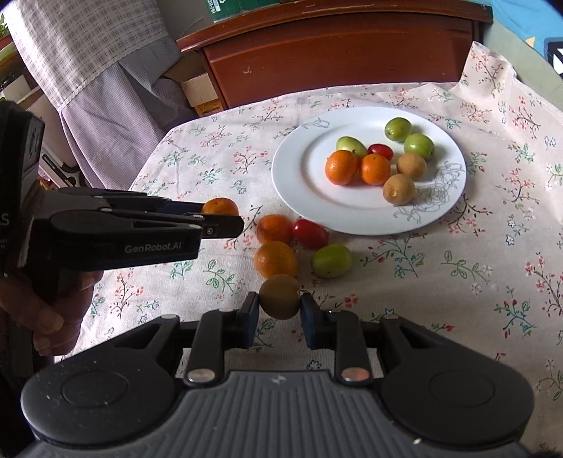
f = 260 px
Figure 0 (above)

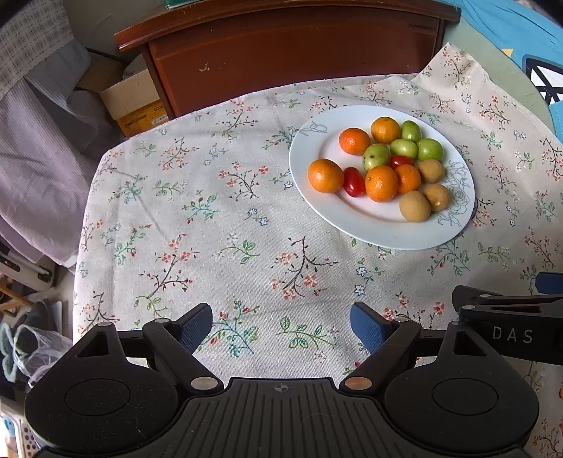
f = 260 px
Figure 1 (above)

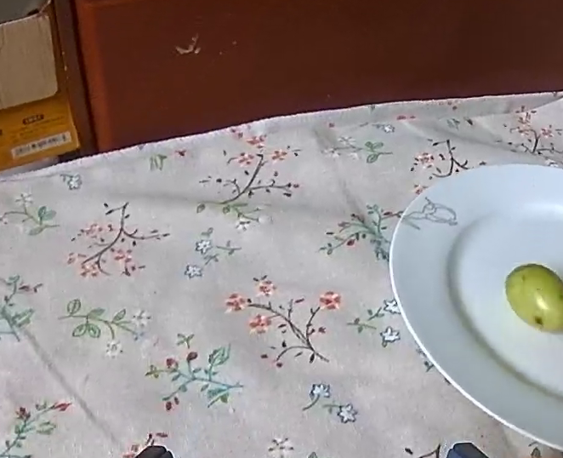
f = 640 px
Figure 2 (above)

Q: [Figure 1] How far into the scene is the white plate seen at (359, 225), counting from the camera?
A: 21.7 centimeters or so.
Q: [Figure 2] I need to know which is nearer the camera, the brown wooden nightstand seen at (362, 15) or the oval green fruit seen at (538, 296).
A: The oval green fruit.
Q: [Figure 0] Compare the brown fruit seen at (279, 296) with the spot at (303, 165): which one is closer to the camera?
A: The closer one is the brown fruit seen at (279, 296).
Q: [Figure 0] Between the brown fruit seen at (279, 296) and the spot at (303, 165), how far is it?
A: About 17.8 centimeters.
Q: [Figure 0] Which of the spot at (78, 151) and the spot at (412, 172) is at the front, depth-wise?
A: Going with the spot at (412, 172).
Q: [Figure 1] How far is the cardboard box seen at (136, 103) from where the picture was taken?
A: Somewhere near 38.8 centimeters.
